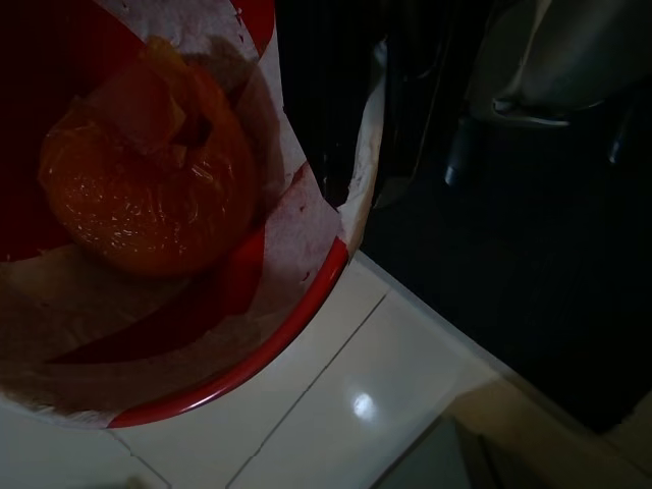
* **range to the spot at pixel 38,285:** 6.9 in
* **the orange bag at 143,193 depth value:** 6.0 in
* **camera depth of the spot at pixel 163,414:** 4.3 in
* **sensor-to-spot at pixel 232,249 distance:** 7.1 in
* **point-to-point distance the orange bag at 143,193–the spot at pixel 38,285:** 2.9 in
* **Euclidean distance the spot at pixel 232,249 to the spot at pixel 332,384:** 23.3 in
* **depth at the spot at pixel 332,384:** 28.3 in
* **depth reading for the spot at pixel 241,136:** 6.7 in
